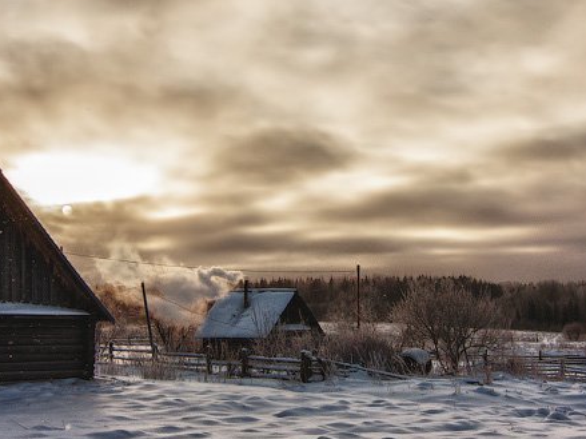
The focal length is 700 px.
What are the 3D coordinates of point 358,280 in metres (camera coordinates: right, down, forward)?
(4.42, 4.21, 47.67)

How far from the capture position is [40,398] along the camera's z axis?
1472 centimetres

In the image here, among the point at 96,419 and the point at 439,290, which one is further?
the point at 439,290

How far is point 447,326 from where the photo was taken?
27.3m

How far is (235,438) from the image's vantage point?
29.9ft

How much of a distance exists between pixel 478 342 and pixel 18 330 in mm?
18292

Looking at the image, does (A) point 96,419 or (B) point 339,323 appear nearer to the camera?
(A) point 96,419

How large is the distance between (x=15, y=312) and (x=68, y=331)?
6.74ft

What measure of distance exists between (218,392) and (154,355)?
1097 cm

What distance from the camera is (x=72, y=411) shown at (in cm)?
1210

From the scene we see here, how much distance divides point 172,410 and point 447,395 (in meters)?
6.83

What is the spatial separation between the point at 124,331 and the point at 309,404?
1967 inches

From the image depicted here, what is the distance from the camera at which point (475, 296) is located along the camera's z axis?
29.2 metres

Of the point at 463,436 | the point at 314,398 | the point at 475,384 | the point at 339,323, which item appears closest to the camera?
the point at 463,436

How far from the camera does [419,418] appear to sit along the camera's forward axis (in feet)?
38.8

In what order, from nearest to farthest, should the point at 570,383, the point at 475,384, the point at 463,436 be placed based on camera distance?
the point at 463,436 < the point at 475,384 < the point at 570,383

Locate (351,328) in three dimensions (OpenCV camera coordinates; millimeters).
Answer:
(2324, 4366, 27866)

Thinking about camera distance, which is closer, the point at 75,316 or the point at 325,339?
the point at 75,316

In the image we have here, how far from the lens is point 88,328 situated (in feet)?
65.6

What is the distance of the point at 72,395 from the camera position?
600 inches

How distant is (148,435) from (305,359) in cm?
1218

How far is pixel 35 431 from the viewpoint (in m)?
9.49

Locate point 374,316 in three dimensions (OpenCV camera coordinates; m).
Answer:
(3.49, 4.22, 30.24)
